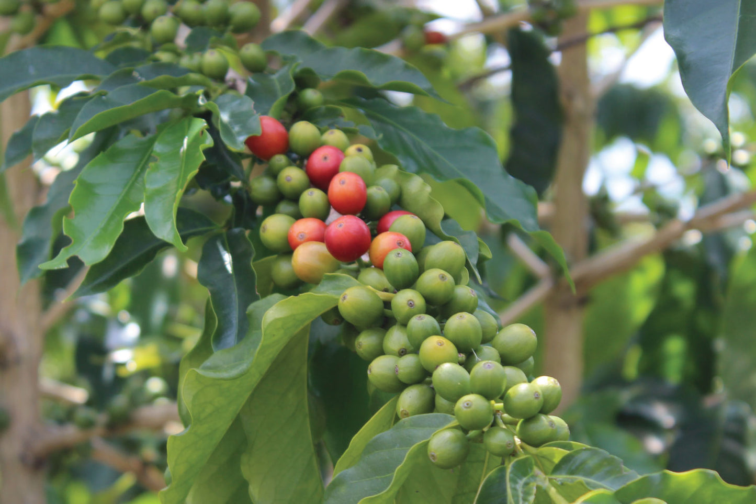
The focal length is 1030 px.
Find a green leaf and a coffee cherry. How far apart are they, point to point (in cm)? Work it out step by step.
Green leaf: at (457, 164), depth ~ 35.3 cm
Coffee cherry: at (313, 262), depth ~ 30.9 cm
Offset in the image plane ~ 5.7 cm
Depth offset = 35.3 - 30.9 = 4.4 cm
Distance = sqrt(offset in the image plane**2 + depth offset**2) = sqrt(5.7**2 + 4.4**2) = 7.2 cm
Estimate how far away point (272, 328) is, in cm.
28.2
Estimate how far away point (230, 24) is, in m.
0.393
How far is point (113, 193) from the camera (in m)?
0.310
